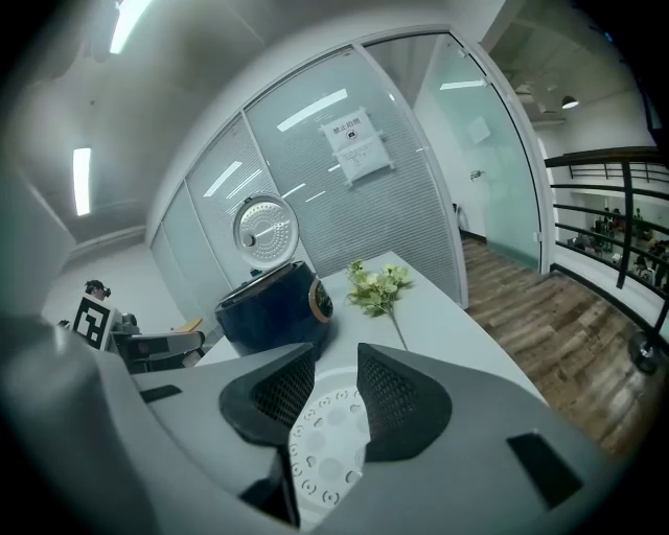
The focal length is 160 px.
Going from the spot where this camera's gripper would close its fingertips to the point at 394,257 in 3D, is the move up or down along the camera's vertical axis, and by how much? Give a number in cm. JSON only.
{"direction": "up", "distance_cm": 10.2}

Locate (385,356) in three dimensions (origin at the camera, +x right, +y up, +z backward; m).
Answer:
(0.031, -0.052, -0.081)

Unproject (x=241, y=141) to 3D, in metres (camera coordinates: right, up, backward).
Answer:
(-0.805, 1.126, -1.083)

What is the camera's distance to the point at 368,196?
1032 mm

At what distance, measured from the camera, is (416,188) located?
0.938 meters

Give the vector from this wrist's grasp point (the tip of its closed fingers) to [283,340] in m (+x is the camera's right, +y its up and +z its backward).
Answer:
(-0.092, -0.097, -0.196)

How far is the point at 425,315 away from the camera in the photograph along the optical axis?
32.5 centimetres

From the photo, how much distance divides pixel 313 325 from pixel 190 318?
3.459m

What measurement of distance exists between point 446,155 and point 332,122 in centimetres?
192.2

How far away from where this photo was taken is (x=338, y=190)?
1.064 m

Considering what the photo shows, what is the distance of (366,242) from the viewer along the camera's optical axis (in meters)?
1.146

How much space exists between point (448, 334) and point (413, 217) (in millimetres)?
961

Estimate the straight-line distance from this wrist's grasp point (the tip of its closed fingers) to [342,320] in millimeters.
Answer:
376

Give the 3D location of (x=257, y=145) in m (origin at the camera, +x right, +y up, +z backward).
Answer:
(-0.620, 1.016, -1.061)

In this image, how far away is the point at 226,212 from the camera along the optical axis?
1362mm

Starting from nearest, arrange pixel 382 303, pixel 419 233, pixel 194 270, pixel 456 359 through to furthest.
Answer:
pixel 456 359, pixel 382 303, pixel 419 233, pixel 194 270

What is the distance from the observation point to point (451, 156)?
161.4 centimetres

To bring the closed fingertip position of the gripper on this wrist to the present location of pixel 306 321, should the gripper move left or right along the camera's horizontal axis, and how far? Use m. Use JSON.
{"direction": "left", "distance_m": 0.047}

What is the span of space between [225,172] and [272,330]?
1665 mm

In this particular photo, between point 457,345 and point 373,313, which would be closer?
point 457,345

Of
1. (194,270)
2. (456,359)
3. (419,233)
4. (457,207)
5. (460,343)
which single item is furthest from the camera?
(457,207)

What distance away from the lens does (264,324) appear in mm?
289

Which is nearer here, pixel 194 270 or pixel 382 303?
pixel 382 303

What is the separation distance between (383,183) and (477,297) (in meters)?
1.283

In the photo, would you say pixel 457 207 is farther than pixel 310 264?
Yes

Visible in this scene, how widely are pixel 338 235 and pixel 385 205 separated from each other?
1.325ft

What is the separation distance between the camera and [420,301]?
37.7 cm
